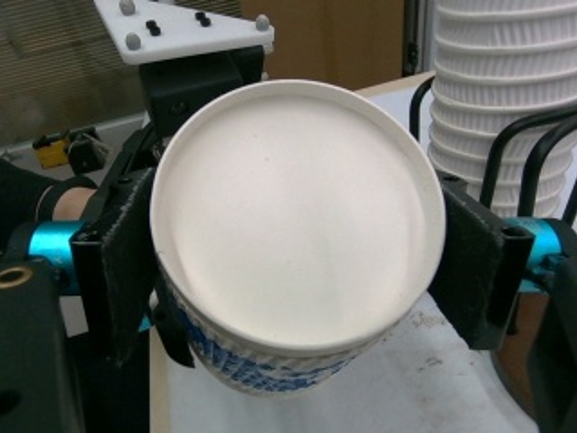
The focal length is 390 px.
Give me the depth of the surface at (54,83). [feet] Around 7.2 feet.
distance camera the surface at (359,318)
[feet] Around 0.3 feet.
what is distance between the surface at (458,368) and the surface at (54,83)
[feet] Around 8.5 feet.
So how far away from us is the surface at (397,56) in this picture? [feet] Around 6.4 feet.
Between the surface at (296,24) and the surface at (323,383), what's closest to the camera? The surface at (323,383).
